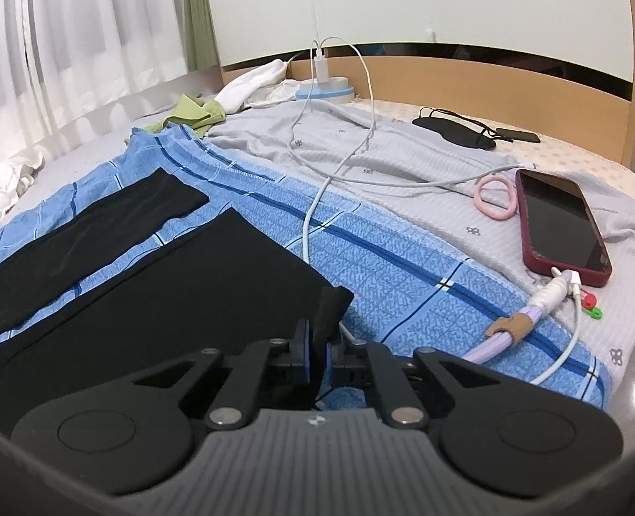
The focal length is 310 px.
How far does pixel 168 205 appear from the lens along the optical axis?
33.0 centimetres

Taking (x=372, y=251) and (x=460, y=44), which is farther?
(x=460, y=44)

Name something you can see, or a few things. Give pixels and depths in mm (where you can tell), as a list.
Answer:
- white cable (305, 235)
- red phone (560, 227): 193 mm
- wooden headboard (489, 85): 426 mm

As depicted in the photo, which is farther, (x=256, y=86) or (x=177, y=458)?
(x=256, y=86)

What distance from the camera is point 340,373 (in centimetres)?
9.0

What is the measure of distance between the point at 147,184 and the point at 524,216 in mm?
475

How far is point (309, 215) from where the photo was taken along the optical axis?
0.252 metres

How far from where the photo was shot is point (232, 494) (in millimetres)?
36

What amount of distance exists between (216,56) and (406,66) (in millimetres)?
1098

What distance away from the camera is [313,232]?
235mm

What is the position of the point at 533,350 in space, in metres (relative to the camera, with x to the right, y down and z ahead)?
(0.112, 0.049, 0.130)

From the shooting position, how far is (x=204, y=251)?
0.794 ft

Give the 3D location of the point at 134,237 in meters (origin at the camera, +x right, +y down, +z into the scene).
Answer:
(-0.194, -0.020, 0.290)

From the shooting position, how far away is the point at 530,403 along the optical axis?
5.1 centimetres

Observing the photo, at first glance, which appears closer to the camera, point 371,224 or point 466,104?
point 371,224

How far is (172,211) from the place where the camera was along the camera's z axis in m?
0.314

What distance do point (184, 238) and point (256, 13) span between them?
100.1 cm

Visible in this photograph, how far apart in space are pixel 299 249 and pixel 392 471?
0.188 metres
